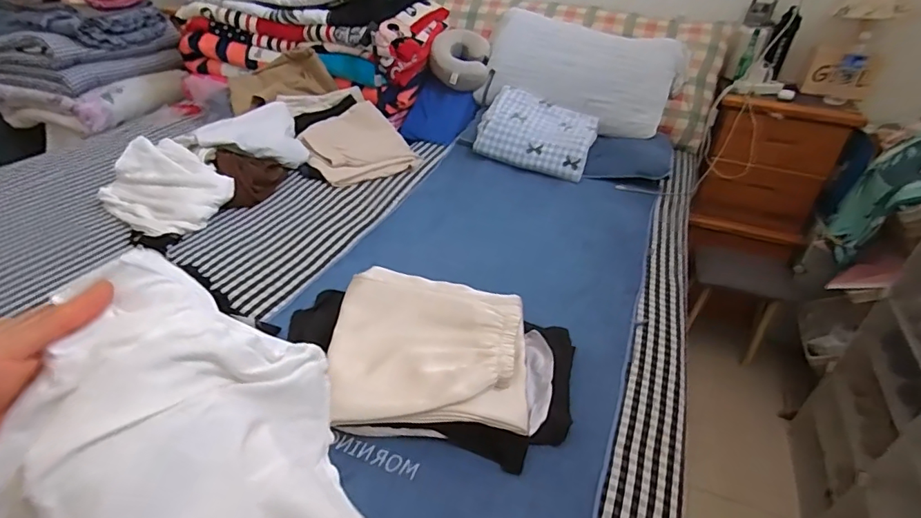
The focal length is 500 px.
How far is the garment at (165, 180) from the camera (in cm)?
127.7
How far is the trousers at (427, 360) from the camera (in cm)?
83.7
